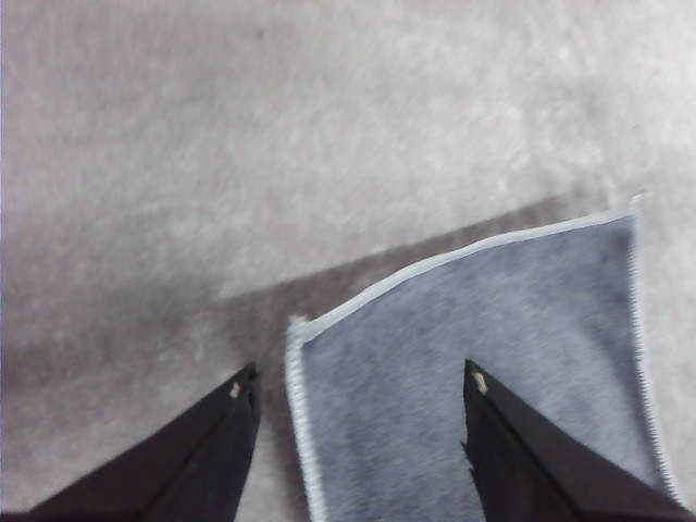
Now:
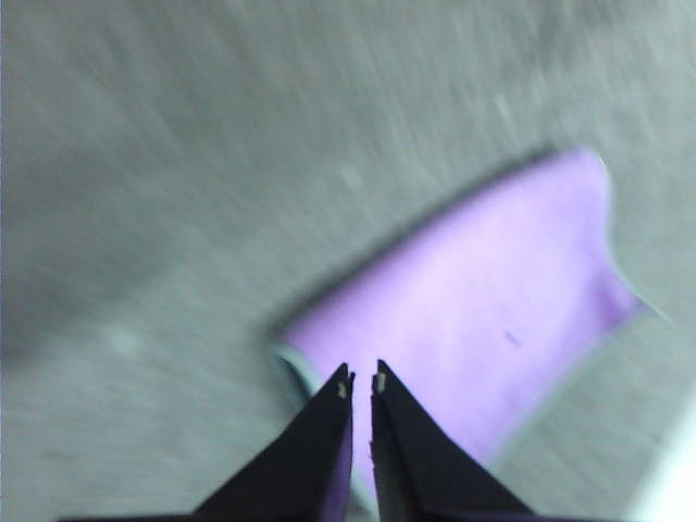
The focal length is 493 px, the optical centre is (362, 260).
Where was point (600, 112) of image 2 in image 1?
[671, 376]
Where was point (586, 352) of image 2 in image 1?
out of view
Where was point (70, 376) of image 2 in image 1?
out of view
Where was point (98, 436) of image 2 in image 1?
out of view
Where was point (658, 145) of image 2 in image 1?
out of view
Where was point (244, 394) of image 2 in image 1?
out of view
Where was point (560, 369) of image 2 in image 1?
out of view
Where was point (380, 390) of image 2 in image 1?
on the gripper
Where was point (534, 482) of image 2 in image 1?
out of view
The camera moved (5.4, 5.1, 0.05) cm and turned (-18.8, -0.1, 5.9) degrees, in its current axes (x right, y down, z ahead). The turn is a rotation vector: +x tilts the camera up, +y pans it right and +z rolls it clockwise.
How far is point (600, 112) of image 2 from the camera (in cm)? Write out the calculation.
Match in image 1: (671, 376)
Lens distortion: small
Without the rotation = (671, 376) rotated by (18.8, 0.1, -5.9) degrees = (670, 180)
Shift in x = 670 - 600 = 70 px
Pixels from centre = 670 - 362 = 308 px
Depth = (focal length × move right - pixels from centre × move ahead) / shift = (493 × 5.4 - 308 × 0.05) / 70 = (2662.2 - 15.4) / 70 = 2646.8 / 70 = 37.8 cm
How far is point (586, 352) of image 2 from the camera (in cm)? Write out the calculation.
Match in image 1: out of view, so can't triangulate
Estimated depth ≈ 35.4 cm
